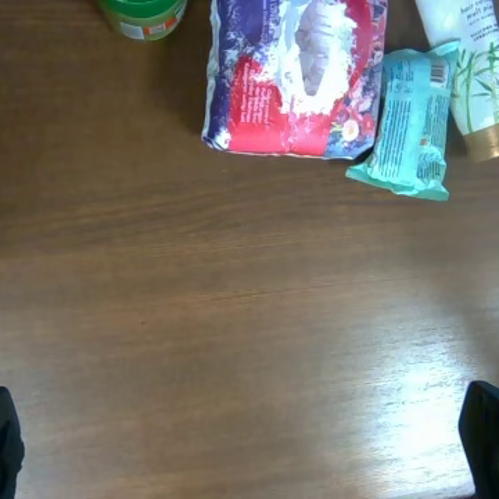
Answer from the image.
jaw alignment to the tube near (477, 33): Right 7.2 inches / up 2.8 inches
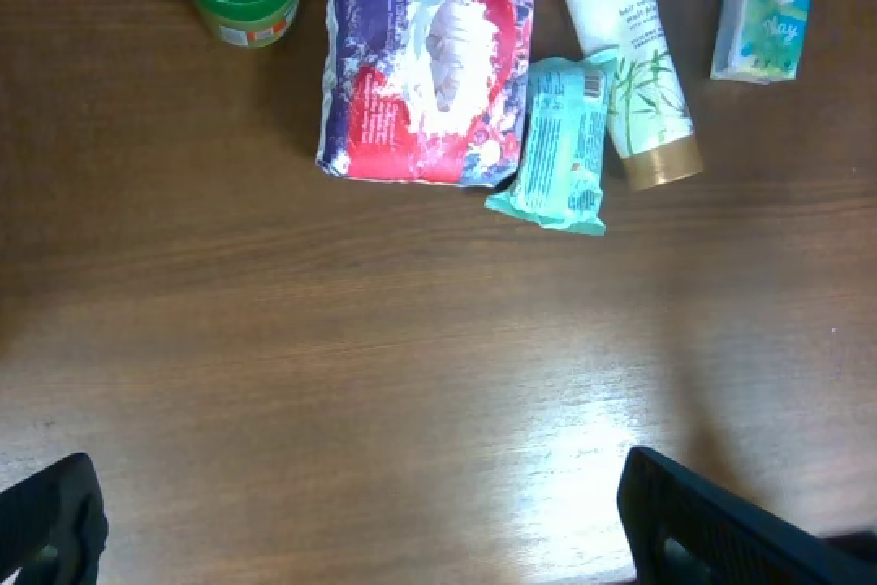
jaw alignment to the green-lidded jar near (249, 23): Left 2.6 inches / up 3.1 inches
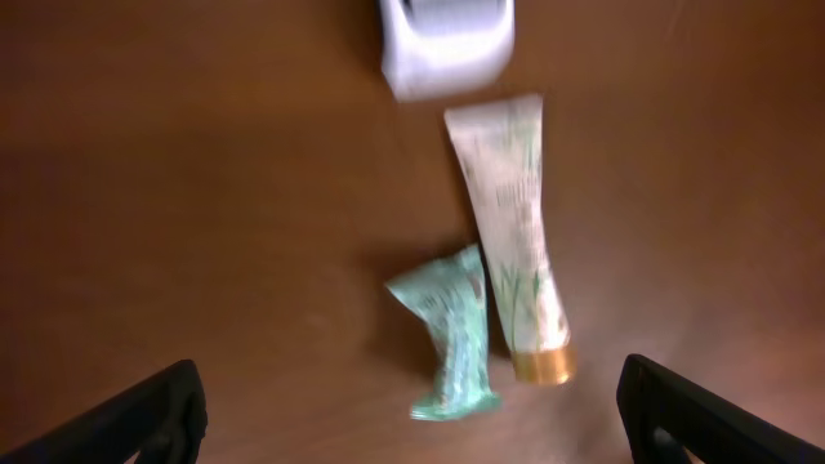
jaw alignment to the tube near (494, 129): Right 2.2 inches / up 0.3 inches
